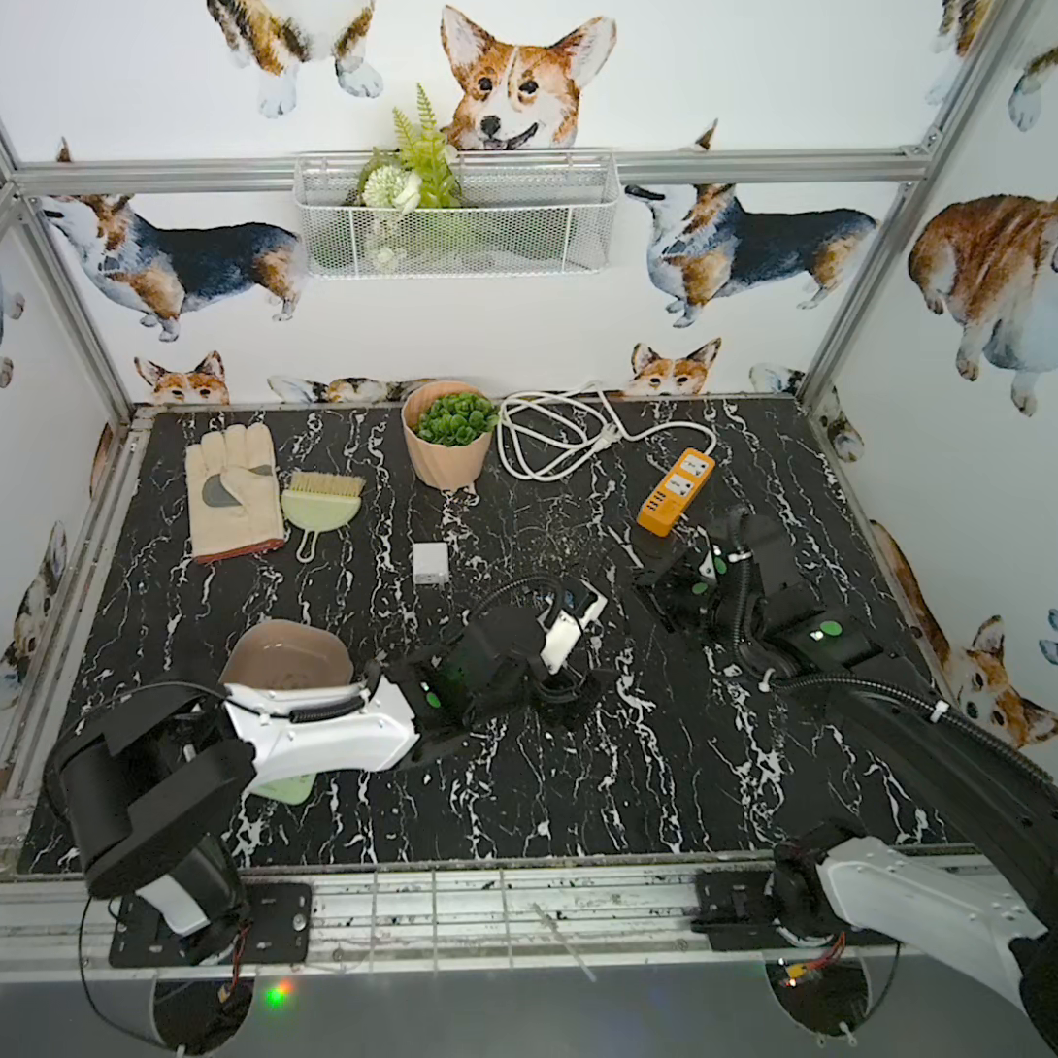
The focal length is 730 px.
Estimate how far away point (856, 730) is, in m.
0.547
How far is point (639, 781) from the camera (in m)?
0.847
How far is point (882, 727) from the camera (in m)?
0.526
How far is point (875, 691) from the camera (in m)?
0.534
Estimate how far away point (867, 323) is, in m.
1.123
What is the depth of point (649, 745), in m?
0.872
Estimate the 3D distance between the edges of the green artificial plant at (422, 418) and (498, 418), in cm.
11.1
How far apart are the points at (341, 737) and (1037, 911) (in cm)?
45.5
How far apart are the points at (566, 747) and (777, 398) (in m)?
0.751
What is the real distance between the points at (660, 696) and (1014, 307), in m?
0.625
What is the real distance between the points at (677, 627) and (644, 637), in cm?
23.4
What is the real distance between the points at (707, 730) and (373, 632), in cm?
43.7
